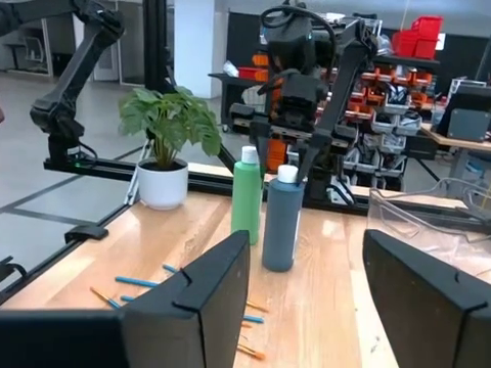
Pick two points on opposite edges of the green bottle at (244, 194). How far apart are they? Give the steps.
Physical size ~ 4.6 cm
Edges: (232, 194), (261, 196)
Size in the image = sqrt((261 - 232)**2 + (196 - 194)**2) = 29 px
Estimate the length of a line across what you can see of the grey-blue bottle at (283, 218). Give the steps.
Physical size ~ 4.8 cm
Edges: (266, 216), (299, 220)
Size in the image = sqrt((299 - 266)**2 + (220 - 216)**2) = 33 px
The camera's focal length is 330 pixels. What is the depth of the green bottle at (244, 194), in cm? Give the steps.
Distance = focal length * physical size / size in the image = 330 * 4.6 / 29 = 52.3 cm
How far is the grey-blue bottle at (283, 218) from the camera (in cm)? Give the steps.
Distance = focal length * physical size / size in the image = 330 * 4.8 / 33 = 48.0 cm
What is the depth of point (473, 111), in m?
2.095
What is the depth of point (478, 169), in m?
2.863
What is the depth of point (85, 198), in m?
2.678
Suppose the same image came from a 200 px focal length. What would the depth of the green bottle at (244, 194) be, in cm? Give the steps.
Distance = focal length * physical size / size in the image = 200 * 4.6 / 29 = 31.7 cm
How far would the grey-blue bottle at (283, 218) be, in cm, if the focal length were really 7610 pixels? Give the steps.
Distance = focal length * physical size / size in the image = 7610 * 4.8 / 33 = 1106.9 cm
